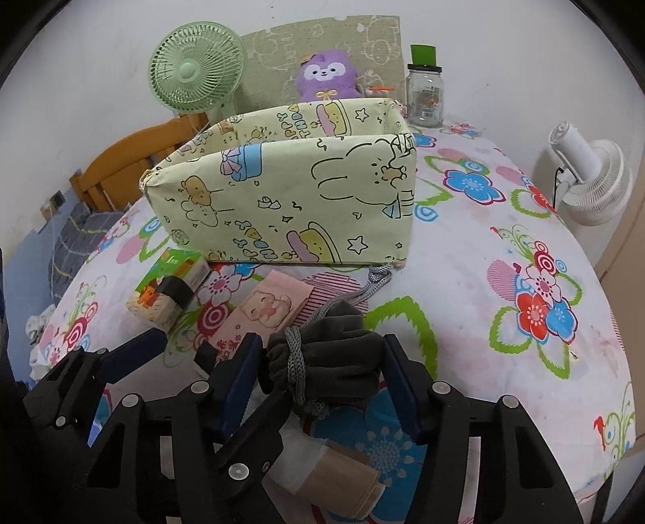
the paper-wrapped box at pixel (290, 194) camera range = 14.0cm.
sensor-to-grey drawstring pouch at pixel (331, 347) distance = 10.9cm.
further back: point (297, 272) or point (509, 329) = Point (297, 272).
